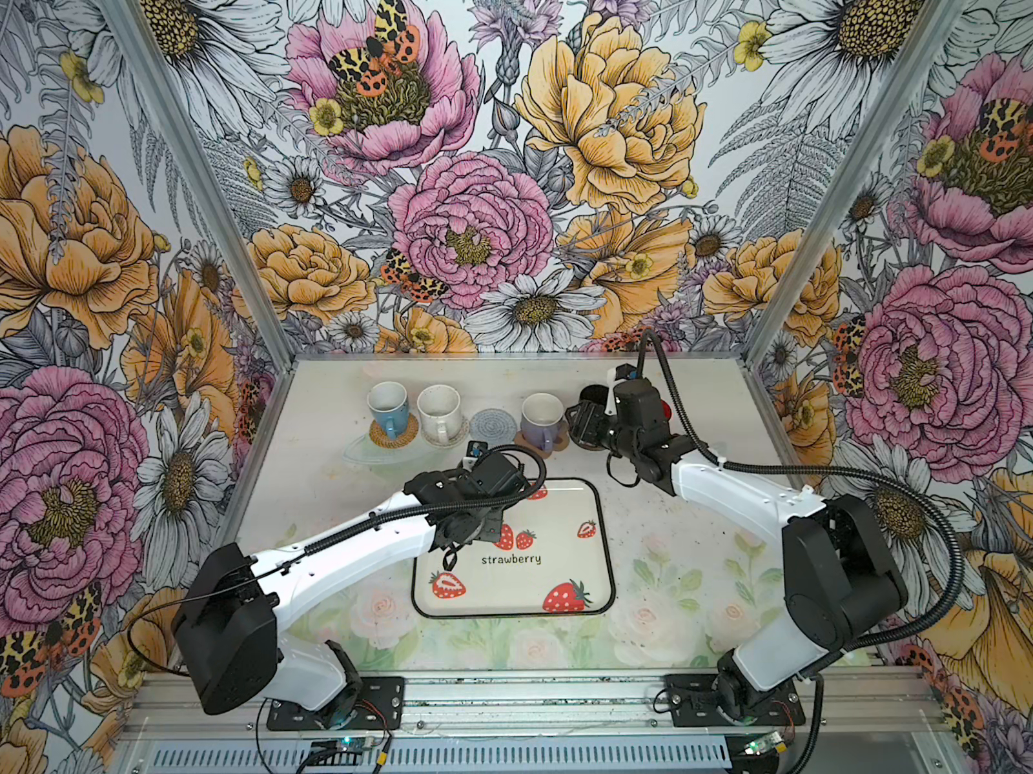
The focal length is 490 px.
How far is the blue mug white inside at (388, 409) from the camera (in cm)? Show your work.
True size ≈ 12.5 cm
Endpoints: (388, 380), (388, 438)
Apparent size = 438 - 380 = 58 px
Depth = focal length * true size / apparent size = 490 * 12.5 / 58 = 105.6 cm
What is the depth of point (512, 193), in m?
0.97
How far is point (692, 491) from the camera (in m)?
0.63
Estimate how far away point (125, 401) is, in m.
0.74
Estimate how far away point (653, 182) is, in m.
0.96
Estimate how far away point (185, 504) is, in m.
0.88
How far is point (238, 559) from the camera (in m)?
0.44
